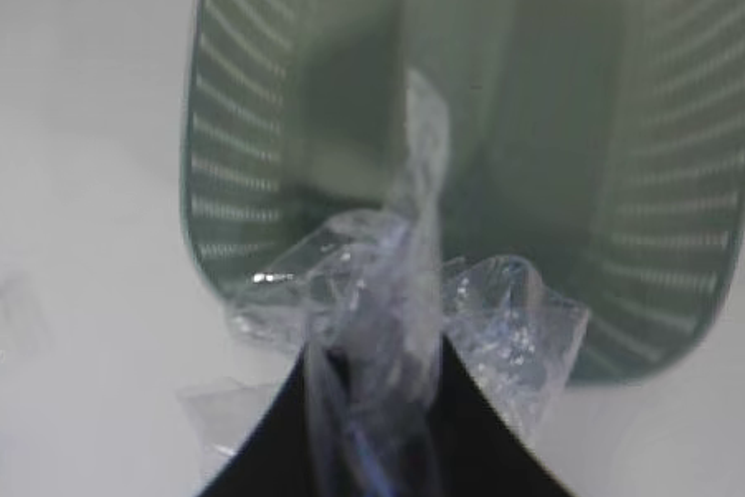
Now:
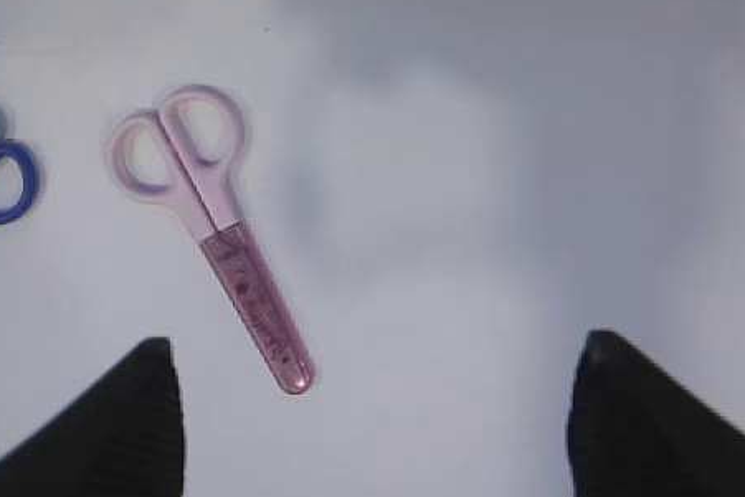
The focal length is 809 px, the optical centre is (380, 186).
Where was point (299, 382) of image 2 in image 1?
out of view
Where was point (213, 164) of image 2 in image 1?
out of view
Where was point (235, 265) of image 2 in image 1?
out of view
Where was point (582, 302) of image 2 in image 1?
out of view
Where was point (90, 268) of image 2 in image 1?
out of view
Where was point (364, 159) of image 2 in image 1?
out of view
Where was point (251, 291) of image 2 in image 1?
out of view
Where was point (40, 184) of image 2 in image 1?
out of view
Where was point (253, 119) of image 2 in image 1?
out of view
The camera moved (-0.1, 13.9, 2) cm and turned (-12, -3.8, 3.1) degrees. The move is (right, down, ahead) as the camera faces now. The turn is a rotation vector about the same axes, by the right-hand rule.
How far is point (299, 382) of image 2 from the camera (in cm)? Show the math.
In image 1: out of view, so can't triangulate
Depth ≈ 31.0 cm
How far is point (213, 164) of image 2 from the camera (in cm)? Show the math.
In image 1: out of view, so can't triangulate
Depth ≈ 30.8 cm
